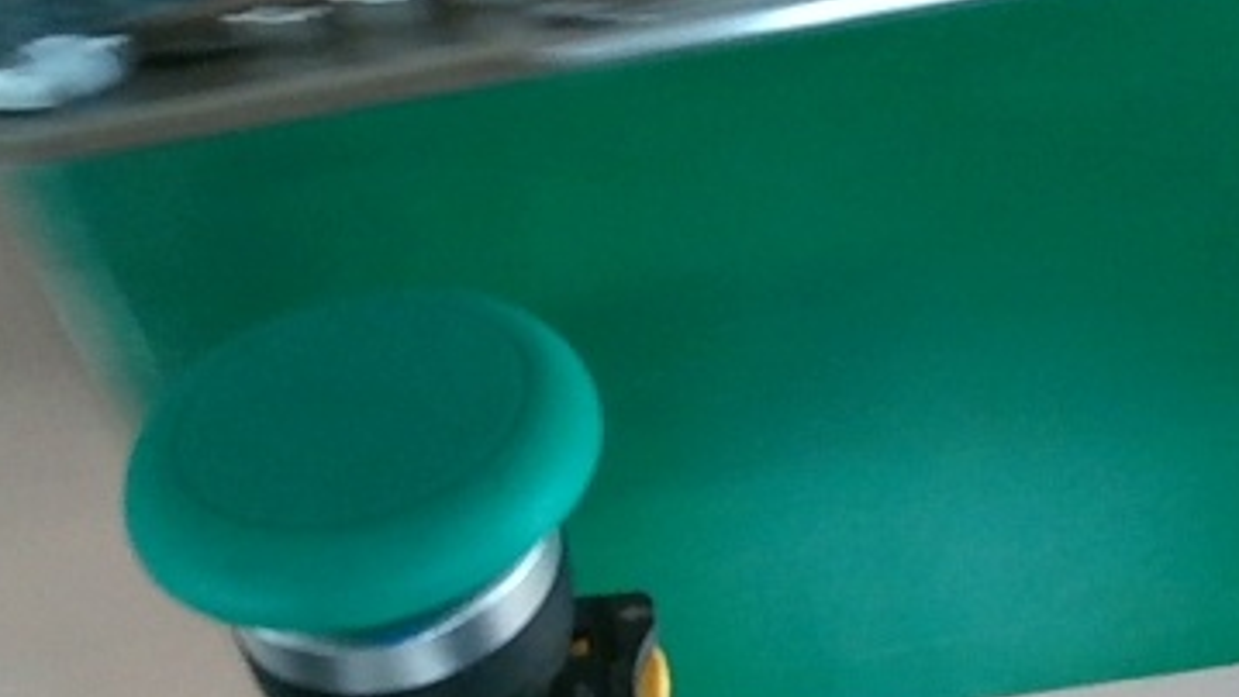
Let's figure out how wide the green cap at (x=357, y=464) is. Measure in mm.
41 millimeters.

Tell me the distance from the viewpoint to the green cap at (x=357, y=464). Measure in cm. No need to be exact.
11 centimeters.

